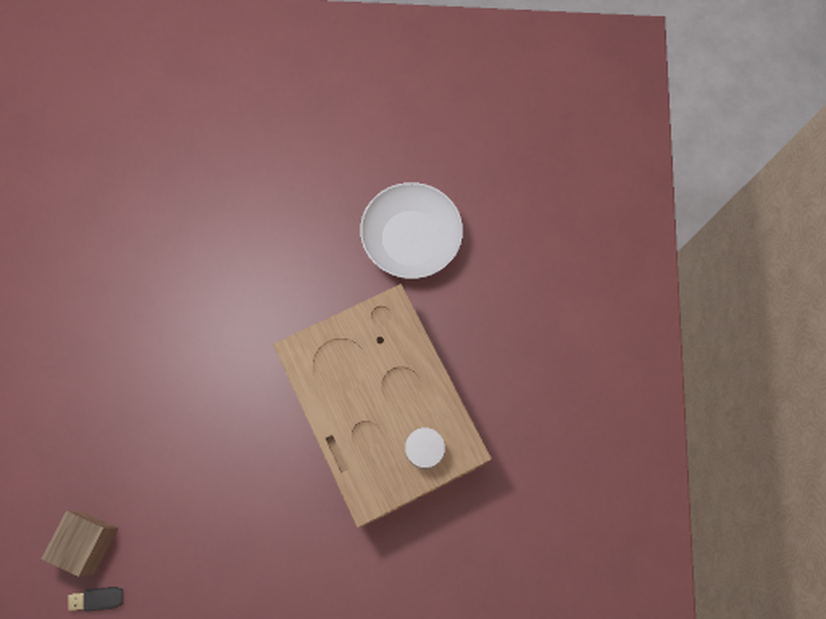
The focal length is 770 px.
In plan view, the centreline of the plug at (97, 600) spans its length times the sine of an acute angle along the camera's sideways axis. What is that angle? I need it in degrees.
Around 81 deg.

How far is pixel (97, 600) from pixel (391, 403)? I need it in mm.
Around 279 millimetres.

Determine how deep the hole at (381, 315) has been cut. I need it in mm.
Around 5 millimetres.

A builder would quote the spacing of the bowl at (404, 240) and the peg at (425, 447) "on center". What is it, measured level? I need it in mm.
Around 195 millimetres.

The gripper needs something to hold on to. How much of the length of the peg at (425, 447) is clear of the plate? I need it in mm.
Around 18 millimetres.

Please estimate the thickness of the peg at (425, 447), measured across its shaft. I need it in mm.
Around 30 millimetres.

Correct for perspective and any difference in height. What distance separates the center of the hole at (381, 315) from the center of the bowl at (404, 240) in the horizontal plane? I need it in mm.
Around 90 millimetres.

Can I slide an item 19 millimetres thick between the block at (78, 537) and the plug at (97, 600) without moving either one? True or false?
False.

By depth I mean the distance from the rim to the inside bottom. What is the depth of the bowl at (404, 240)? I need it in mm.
Around 20 millimetres.

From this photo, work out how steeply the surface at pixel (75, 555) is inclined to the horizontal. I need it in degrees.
Around 0 deg.

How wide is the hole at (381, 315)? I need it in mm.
Around 17 millimetres.

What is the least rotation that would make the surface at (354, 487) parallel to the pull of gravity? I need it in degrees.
Around 90 deg.

